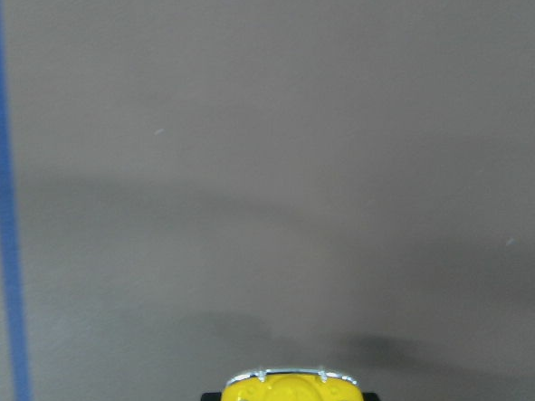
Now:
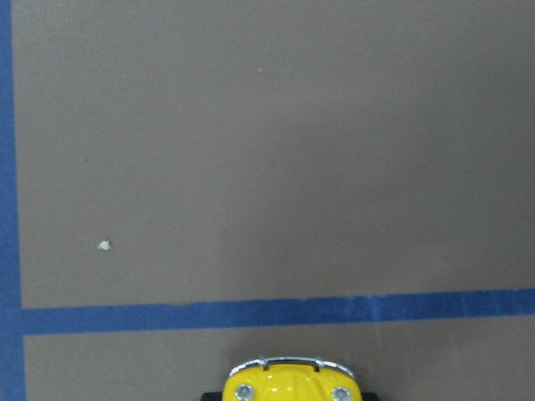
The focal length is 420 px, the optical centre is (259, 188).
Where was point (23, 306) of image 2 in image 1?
out of view
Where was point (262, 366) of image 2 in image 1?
moved
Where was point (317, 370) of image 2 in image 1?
moved
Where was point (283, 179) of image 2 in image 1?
out of view
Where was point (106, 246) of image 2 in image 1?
out of view
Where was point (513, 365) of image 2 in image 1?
out of view
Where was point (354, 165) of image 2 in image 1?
out of view
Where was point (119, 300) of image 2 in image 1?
out of view
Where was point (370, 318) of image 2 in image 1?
out of view
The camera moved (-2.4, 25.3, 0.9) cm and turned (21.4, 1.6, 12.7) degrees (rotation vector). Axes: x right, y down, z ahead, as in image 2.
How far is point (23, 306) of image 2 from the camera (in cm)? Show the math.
Same point in image 1: out of view, so can't triangulate
Depth ≈ 15.8 cm
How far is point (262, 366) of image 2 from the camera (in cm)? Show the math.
Same point in image 1: it moved, so can't triangulate
Depth ≈ 14.7 cm
